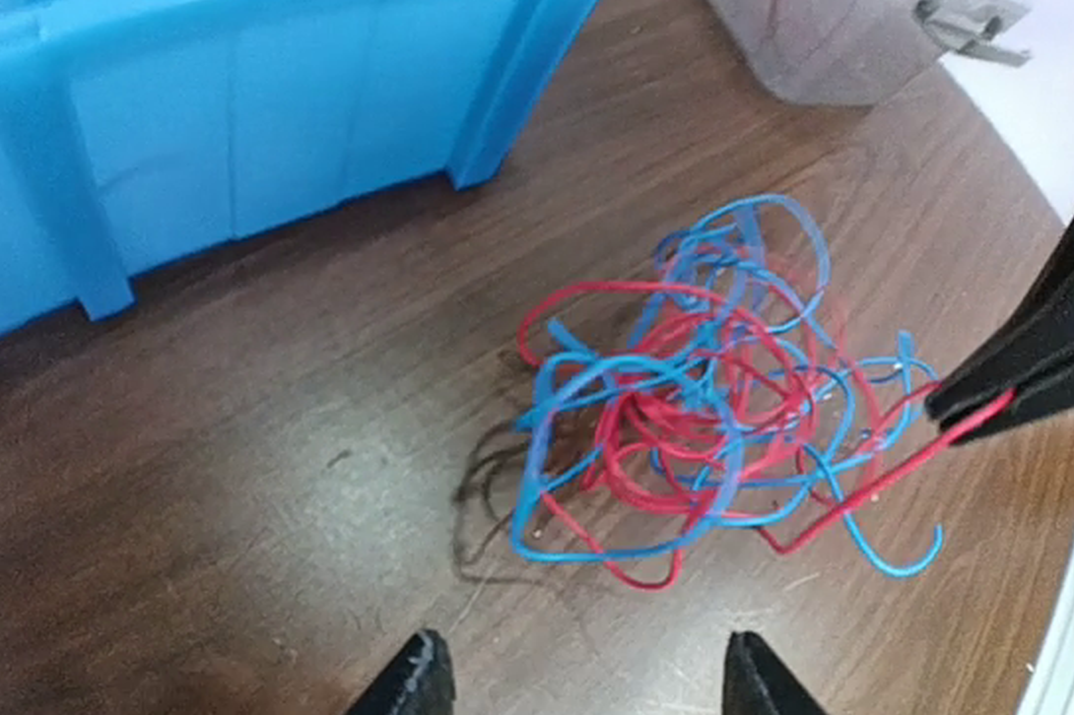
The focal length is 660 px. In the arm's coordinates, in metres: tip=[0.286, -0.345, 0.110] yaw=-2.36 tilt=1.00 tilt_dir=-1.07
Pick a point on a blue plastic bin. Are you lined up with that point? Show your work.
Blue plastic bin: pixel (255, 26)
Spot straight below the gripper: (452, 659)
Gap right in the picture ≈ -0.080 m
Gap up in the picture ≈ 0.116 m
Picture right, in the arm's axes = (cos(yaw), sin(yaw)) = (cos(-2.36), sin(-2.36)) = (-0.710, -0.704)
Picture up, in the arm's axes = (-sin(yaw), cos(yaw)) = (0.704, -0.710)
Move = gap right * picture right + gap up * picture up = -0.080 * (-0.710, -0.704) + 0.116 * (0.704, -0.710) = (0.138, -0.026) m
New position = tip + move = (0.286, -0.345) + (0.138, -0.026) = (0.424, -0.371) m
Distance to move = sqrt(0.138^2 + (-0.026)^2) = 0.140 m
Lined up (within 0.02 m)? 0.140 >= 0.02, so no
